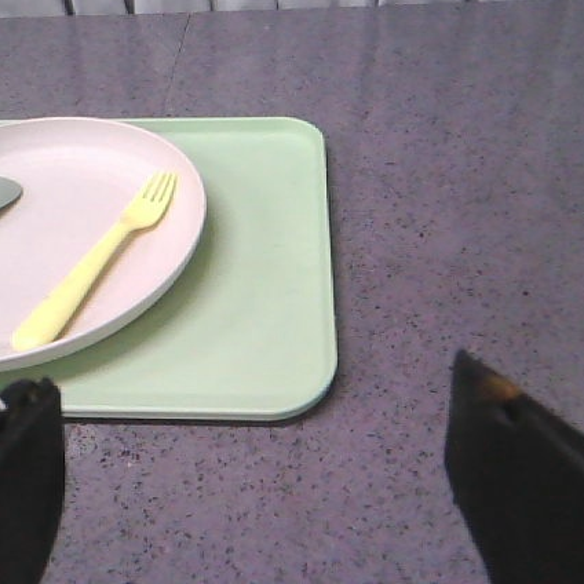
(1) In the direction the gripper is pointing, how far off is the tray at (236, 346) (centimeters)? Round it.
Solution: About 22 centimeters along the axis.
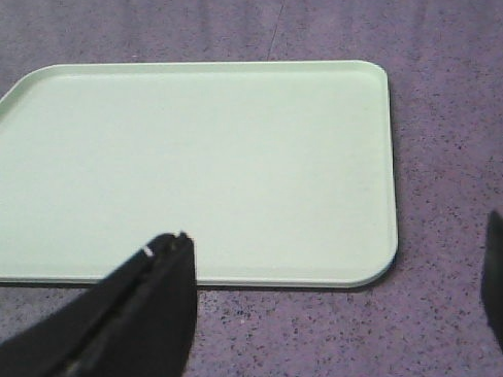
(2) In the direction the gripper is pointing, how far off is the tray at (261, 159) (centimeters)? Round it.
Solution: About 29 centimeters along the axis.
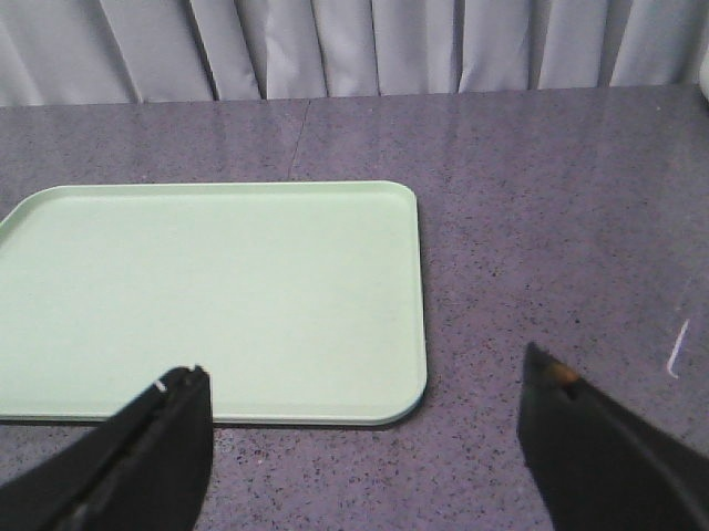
(3) In the direction the gripper is pointing, how far off is the tray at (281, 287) (centimeters)? Round it.
Solution: About 29 centimeters along the axis.
